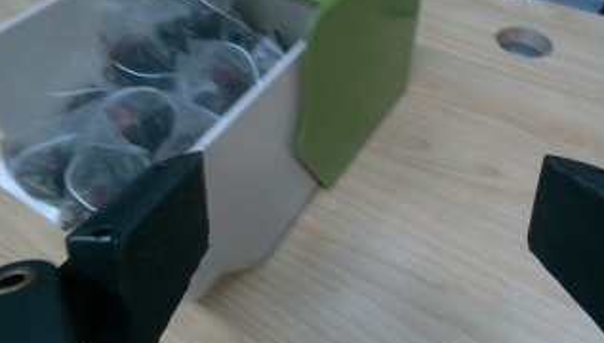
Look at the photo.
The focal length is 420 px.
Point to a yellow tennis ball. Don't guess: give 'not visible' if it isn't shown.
not visible
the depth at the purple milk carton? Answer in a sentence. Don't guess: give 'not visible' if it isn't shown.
not visible
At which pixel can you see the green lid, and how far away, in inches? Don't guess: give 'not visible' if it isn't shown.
[353, 35], 7.9 inches
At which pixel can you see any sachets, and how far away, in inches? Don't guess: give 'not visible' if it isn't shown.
[134, 92], 8.1 inches
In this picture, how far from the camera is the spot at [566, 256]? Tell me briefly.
About 3.2 inches.
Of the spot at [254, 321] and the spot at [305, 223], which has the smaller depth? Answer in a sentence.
The spot at [254, 321] sits closer.
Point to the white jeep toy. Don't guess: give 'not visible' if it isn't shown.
not visible
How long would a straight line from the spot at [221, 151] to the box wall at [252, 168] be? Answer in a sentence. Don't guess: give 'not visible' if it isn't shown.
I'd say 1.1 inches.
